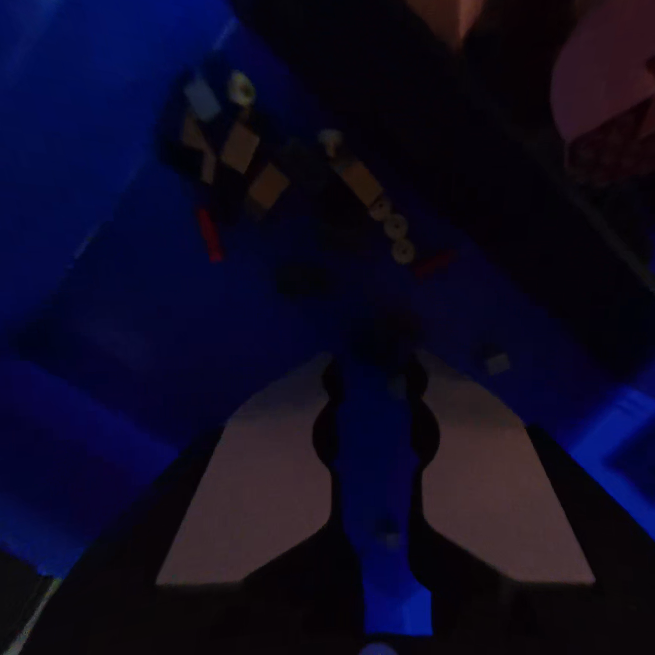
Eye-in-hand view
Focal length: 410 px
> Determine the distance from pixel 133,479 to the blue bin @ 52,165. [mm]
93 millimetres or so.
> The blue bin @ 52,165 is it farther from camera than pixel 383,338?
No.
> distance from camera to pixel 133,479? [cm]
It's 14.0 centimetres away.
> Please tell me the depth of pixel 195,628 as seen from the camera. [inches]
About 2.1 inches from the camera.
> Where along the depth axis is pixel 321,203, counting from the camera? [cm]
I'd say 14.1 centimetres.
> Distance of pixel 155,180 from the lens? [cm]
Roughly 14.4 centimetres from the viewpoint.
